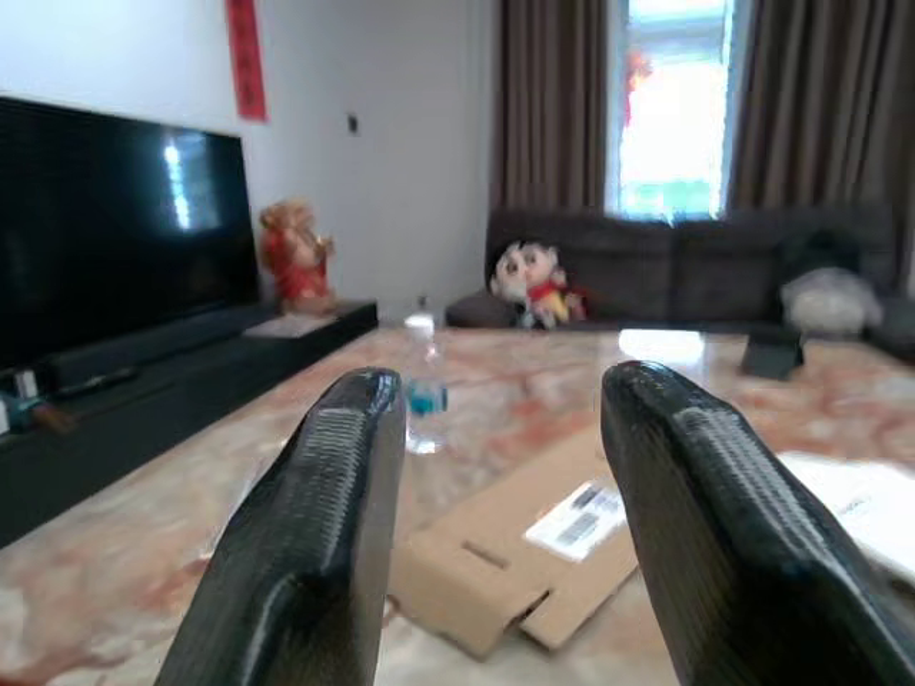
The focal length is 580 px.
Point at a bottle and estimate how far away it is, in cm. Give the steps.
Pixel: (423, 375)
Edge pixels: (405, 375), (442, 375)
Span in pixels = 442 − 405 = 37 px
Actual span ≈ 3.7 cm
Depth = focal length × actual span / span in pixels = 580 × 3.7 / 37 = 58.0 cm
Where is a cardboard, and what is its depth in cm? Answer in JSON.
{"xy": [472, 579], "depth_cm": 36.8}
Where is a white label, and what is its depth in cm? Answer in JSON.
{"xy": [589, 515], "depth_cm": 44.8}
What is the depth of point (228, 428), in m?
0.68
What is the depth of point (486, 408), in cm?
71.9
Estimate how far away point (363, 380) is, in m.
0.09
